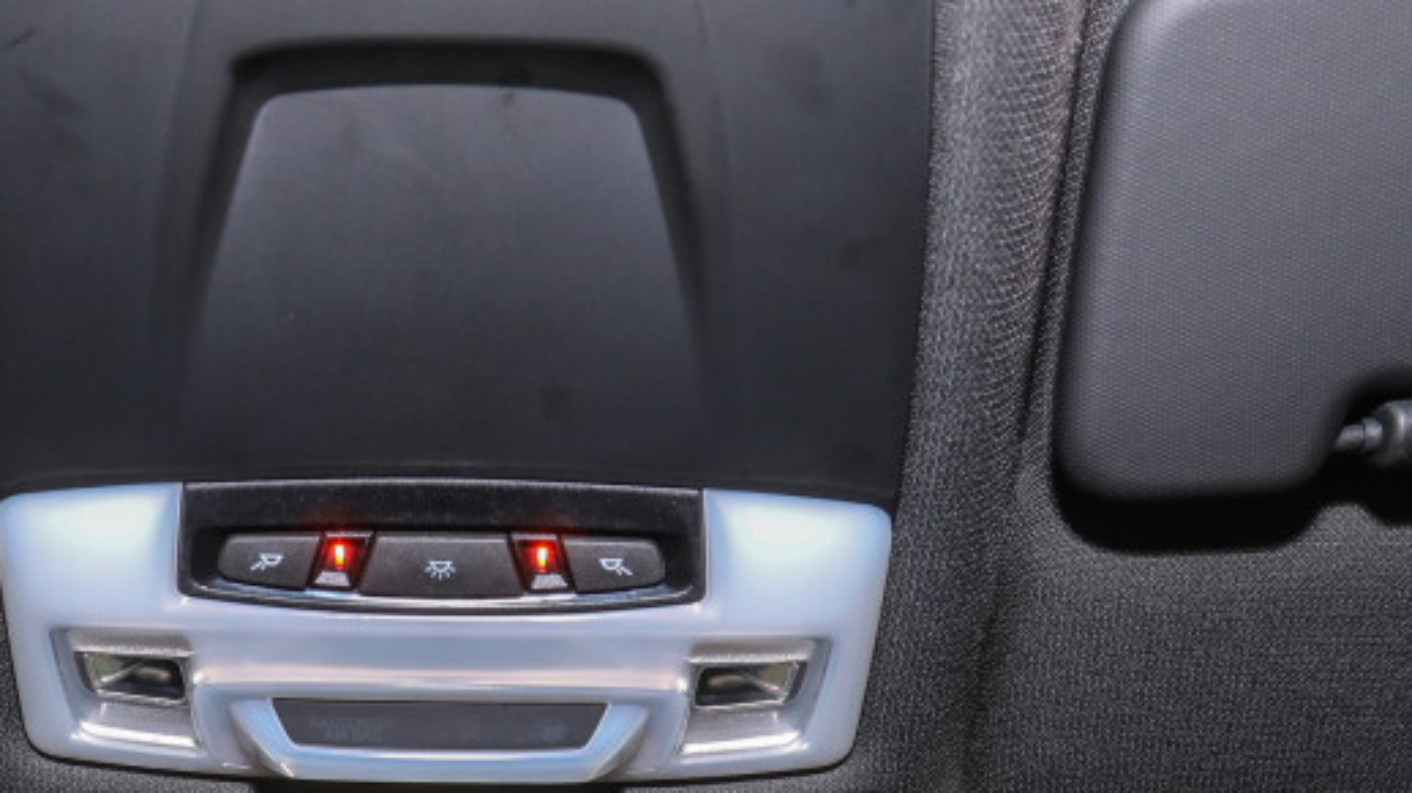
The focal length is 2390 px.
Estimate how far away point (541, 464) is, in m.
0.508
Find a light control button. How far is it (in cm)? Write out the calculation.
Pixel: (442, 568)
Edge pixels: (363, 570), (522, 576)
Size in the image = √((522 − 363)² + (576 − 570)²) = 159 px
True size ≈ 3.4 cm
Distance from the camera = focal length × true size / size in the image = 2390 × 3.4 / 159 = 51.1 cm
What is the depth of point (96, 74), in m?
0.487
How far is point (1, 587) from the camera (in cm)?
53.2
